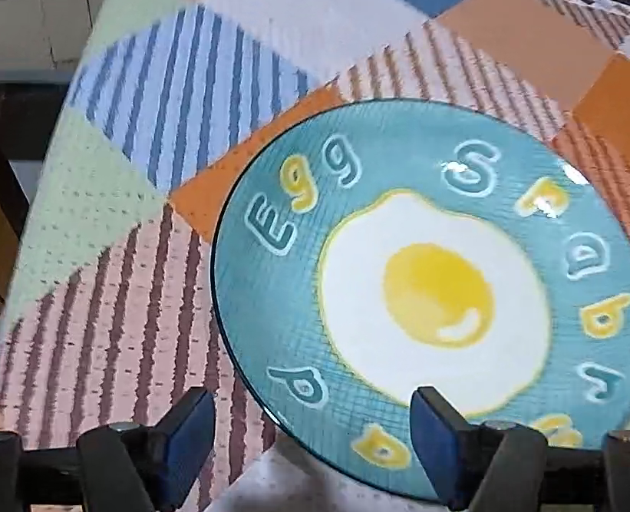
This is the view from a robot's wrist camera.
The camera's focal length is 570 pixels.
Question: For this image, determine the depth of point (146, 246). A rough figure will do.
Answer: Somewhere near 26 centimetres.

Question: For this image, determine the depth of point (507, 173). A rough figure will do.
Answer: Somewhere near 29 centimetres.

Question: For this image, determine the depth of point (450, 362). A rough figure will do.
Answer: Somewhere near 24 centimetres.

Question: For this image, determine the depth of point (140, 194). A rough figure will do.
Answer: Somewhere near 28 centimetres.

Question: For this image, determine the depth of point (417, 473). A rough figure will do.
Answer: Somewhere near 19 centimetres.

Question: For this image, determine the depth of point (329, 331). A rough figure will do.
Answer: Somewhere near 24 centimetres.

